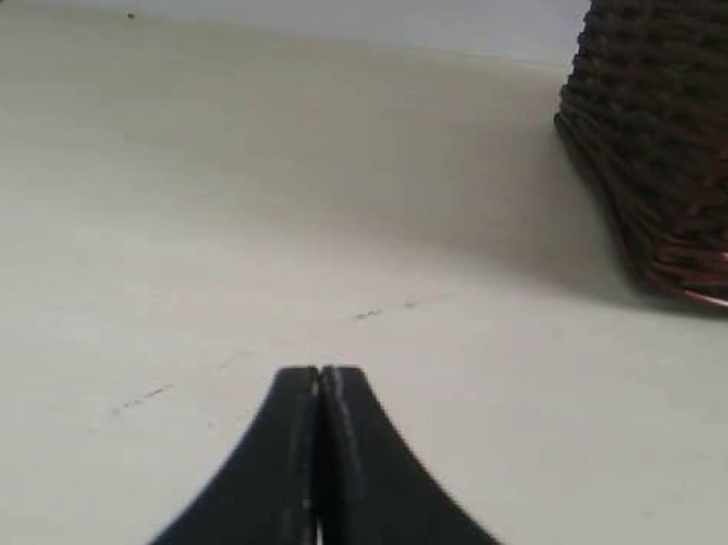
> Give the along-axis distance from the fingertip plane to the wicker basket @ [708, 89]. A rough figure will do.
0.27 m along the approach axis.
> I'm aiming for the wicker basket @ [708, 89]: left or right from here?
For the wicker basket @ [708, 89], it's right.
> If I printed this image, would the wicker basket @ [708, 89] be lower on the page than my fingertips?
No.
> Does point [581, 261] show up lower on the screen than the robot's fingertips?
No.
